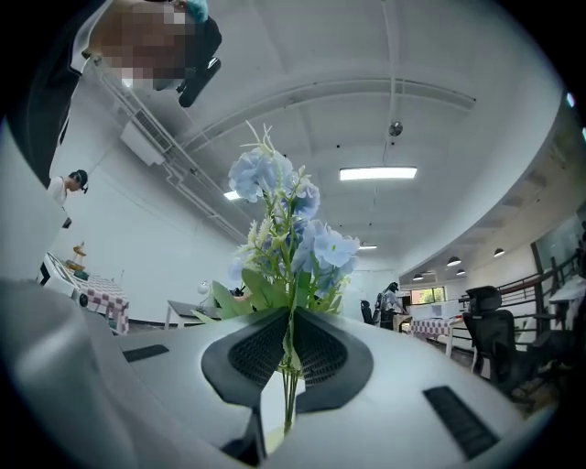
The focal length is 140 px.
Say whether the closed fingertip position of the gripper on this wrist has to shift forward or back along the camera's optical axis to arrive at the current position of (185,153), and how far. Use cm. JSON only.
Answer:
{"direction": "forward", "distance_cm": 170.5}

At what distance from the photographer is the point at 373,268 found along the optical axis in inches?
194.63

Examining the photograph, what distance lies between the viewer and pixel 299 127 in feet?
6.493

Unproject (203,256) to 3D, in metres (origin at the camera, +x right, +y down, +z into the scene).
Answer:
(-2.403, 0.487, 3.350)

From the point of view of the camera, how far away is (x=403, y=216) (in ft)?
12.457

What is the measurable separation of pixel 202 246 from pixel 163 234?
1.086 m

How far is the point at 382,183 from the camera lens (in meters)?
2.905

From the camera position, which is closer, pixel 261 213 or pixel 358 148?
pixel 358 148

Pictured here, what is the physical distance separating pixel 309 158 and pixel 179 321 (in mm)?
3365

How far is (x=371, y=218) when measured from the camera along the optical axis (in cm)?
424.0

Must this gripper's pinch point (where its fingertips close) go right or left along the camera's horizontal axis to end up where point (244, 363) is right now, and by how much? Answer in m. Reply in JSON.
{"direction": "left", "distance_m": 0.021}

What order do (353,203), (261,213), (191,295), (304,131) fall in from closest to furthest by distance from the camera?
(304,131) < (191,295) < (353,203) < (261,213)

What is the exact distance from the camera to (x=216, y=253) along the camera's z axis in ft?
12.346

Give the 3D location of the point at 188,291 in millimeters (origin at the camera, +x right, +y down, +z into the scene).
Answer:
(-2575, 1302, 2813)

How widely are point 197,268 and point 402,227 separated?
6789mm

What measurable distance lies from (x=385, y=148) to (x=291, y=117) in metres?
1.818

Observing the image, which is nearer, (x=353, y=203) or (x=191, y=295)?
(x=191, y=295)

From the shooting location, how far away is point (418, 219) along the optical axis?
3.285m

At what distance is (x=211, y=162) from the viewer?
273.4 centimetres

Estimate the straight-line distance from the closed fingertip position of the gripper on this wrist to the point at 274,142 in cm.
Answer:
295.1

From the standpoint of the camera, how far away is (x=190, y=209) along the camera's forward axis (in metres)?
3.023

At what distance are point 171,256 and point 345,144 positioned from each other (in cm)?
434.4

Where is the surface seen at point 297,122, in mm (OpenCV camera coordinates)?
(73, -1978, 1940)

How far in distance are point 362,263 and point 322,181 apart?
3724mm

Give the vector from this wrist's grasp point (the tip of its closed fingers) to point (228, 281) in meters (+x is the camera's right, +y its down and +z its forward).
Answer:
(-2.045, 1.313, 3.981)

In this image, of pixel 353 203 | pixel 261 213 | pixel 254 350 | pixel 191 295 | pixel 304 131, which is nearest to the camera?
pixel 254 350

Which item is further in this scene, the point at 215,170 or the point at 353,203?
the point at 353,203
